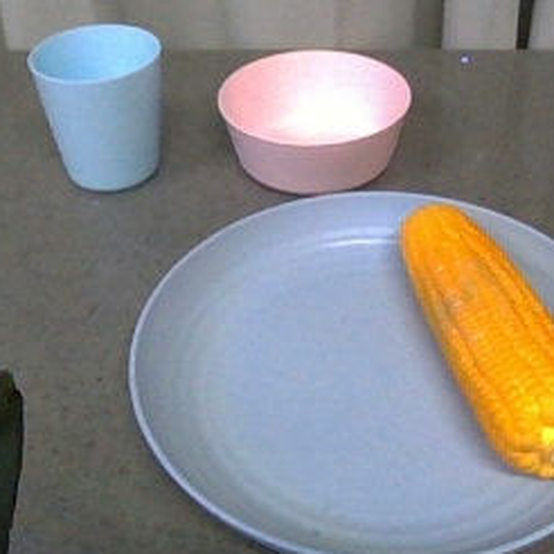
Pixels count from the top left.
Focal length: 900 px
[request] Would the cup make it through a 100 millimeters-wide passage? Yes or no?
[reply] Yes
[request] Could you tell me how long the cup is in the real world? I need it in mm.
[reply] Roughly 102 millimeters.
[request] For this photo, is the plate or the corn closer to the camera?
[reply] The corn sits closer.
